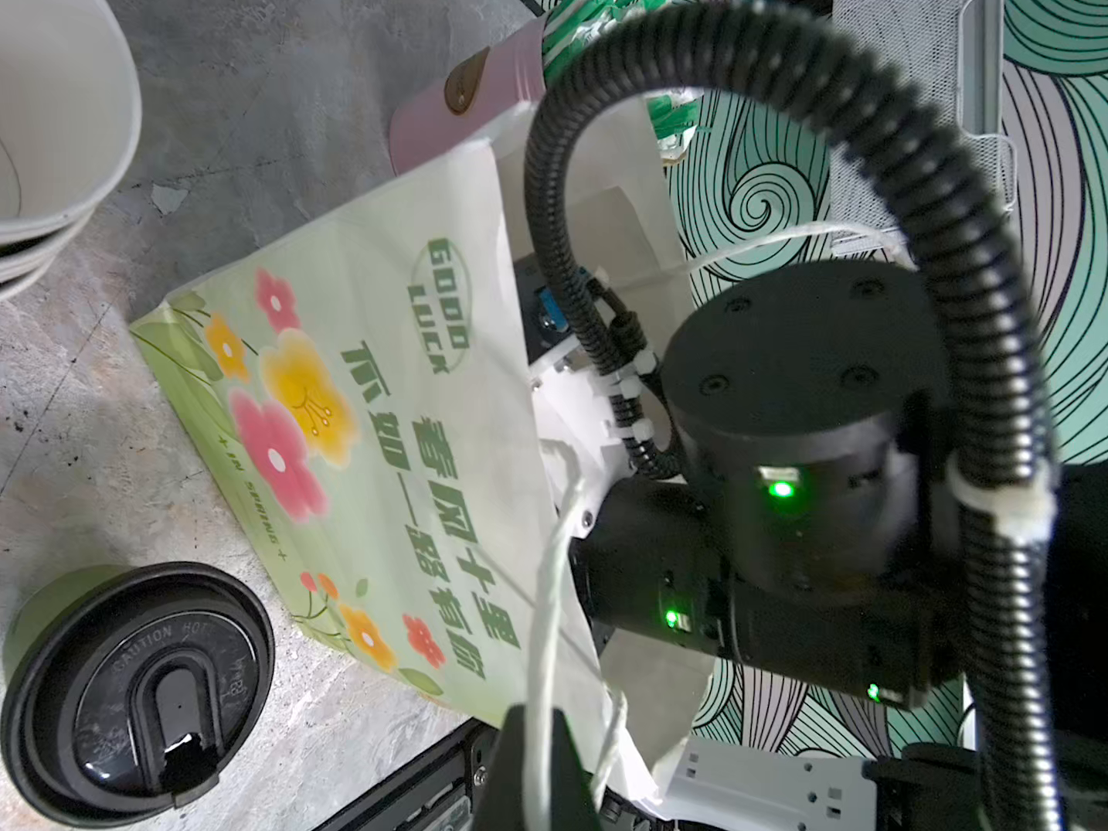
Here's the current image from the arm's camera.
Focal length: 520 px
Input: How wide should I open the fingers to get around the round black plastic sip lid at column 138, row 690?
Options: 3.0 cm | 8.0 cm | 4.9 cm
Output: 8.0 cm
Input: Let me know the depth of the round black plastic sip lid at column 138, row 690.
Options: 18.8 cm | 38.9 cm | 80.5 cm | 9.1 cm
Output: 18.8 cm
